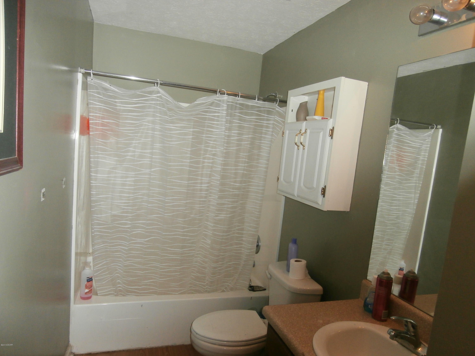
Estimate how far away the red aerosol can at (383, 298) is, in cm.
151.0
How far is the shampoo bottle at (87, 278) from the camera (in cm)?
236.1
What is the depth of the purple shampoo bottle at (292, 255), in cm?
225.2
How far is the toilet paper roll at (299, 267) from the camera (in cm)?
214.7
